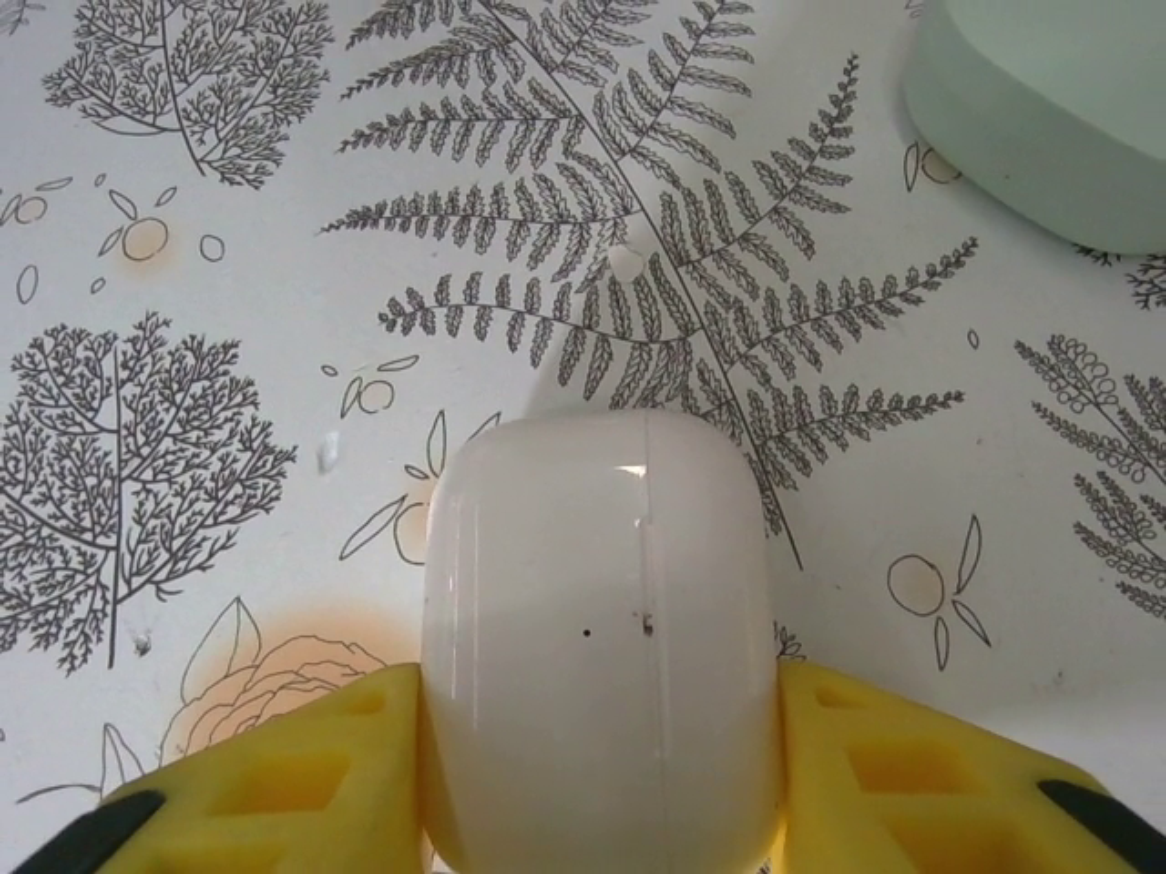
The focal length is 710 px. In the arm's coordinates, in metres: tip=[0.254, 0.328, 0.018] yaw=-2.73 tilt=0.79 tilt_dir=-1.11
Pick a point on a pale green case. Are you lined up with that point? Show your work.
Pale green case: at (1048, 111)
Where the gripper would land if lowered vertically: (597, 707)
Offset right in the image ≈ 0.067 m
Offset up in the image ≈ 0.078 m
Image right, in the arm's axes = (cos(yaw), sin(yaw)) = (cos(-2.73), sin(-2.73)) = (-0.916, -0.400)
Image up, in the arm's axes = (-sin(yaw), cos(yaw)) = (0.400, -0.916)
Move = offset right × image right + offset up × image up = 0.067 × (-0.916, -0.400) + 0.078 × (0.400, -0.916) = (-0.030, -0.098) m
Target = tip + move = (0.254, 0.328) + (-0.030, -0.098) = (0.224, 0.230) m
Length of the move = √((-0.030)² + (-0.098)²) = 0.102 m
Lined up (within 0.02 m)? 0.102 ≥ 0.02, so no
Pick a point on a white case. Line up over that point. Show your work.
White case: at (593, 619)
Where the gripper would land if lowered vertically: (597, 707)
Offset right in the image ≈ 0.001 m
Offset up in the image ≈ 0.009 m
Image right, in the arm's axes = (cos(yaw), sin(yaw)) = (cos(-2.73), sin(-2.73)) = (-0.916, -0.400)
Image up, in the arm's axes = (-sin(yaw), cos(yaw)) = (0.400, -0.916)
Move = offset right × image right + offset up × image up = 0.001 × (-0.916, -0.400) + 0.009 × (0.400, -0.916) = (0.003, -0.009) m
Target = tip + move = (0.254, 0.328) + (0.003, -0.009) = (0.257, 0.319) m
Length of the move = √(0.003² + (-0.009)²) = 0.009 m
Lined up before moving (within 0.02 m)? 0.009 < 0.02, so yes
